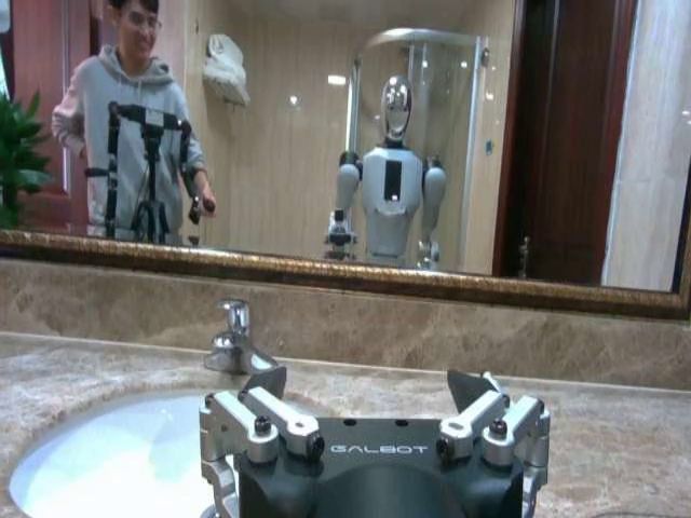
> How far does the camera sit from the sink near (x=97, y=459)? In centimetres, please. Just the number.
20.8
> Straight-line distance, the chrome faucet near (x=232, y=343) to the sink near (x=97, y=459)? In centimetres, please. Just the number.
13.9
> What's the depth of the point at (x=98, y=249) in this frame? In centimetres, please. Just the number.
35.3
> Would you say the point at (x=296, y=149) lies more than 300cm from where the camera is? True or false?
False.
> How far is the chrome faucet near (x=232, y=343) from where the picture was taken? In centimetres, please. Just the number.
33.9
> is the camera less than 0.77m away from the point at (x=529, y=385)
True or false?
True.
